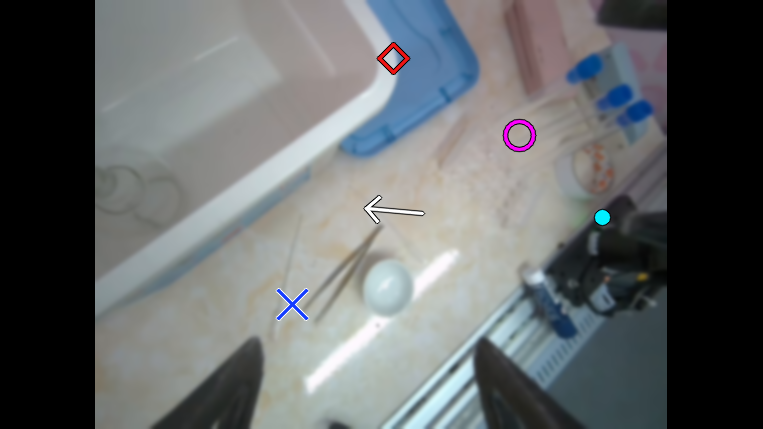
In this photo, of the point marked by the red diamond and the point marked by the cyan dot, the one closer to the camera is the point marked by the red diamond.
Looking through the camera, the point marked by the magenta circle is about 0.39 meters away.
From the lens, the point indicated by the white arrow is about 0.32 meters away.
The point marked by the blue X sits 0.28 meters from the camera.
